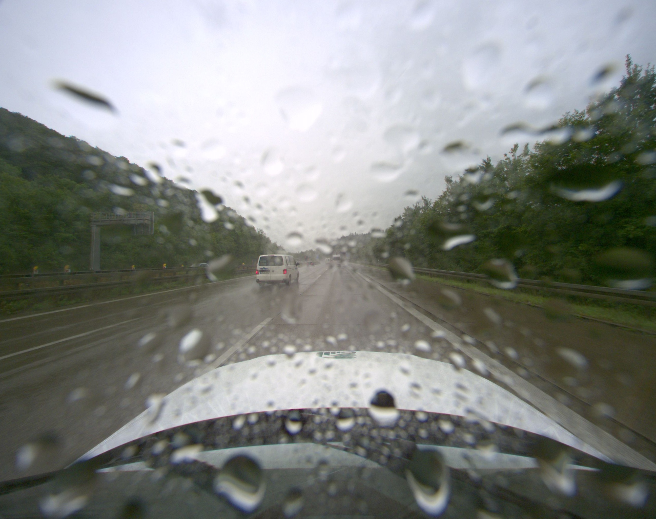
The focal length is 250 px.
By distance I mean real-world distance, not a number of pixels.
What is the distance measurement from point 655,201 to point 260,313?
53.0 ft

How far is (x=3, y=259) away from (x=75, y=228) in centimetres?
1072

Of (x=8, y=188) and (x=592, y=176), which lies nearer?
(x=592, y=176)

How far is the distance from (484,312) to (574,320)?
1.79 metres

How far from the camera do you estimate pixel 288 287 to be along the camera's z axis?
1294cm

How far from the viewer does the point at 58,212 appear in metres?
32.9

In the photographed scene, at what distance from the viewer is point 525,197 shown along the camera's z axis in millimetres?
13253

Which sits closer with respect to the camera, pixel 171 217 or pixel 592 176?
pixel 592 176

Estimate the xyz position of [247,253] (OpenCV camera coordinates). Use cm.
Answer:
(-448, -26, 1298)

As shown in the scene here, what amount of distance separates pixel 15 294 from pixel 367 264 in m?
50.0

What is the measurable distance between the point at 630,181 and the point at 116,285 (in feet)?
73.2

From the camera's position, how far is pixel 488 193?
16.8 metres

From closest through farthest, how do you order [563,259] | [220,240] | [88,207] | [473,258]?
[563,259] → [473,258] → [88,207] → [220,240]

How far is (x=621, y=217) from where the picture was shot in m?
10.9

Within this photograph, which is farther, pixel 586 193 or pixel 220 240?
pixel 220 240

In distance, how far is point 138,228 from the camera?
35.0 metres

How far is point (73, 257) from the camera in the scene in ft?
109

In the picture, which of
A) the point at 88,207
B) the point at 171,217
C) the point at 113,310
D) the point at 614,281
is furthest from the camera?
the point at 171,217

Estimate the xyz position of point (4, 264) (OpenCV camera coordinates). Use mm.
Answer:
(-34163, 647, 25539)

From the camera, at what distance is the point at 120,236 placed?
138 ft

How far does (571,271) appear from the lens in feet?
34.1

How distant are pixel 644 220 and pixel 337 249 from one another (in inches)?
2472

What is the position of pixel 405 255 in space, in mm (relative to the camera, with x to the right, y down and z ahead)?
(12701, -465, 43059)
